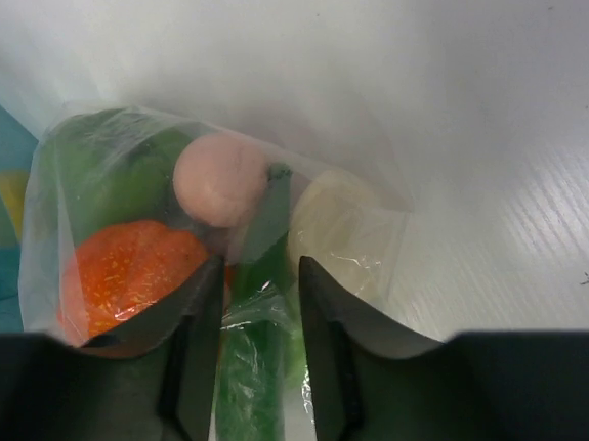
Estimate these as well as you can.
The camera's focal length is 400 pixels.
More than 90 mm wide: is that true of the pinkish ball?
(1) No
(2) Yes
1
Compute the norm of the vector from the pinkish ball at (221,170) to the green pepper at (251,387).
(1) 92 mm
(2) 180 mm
1
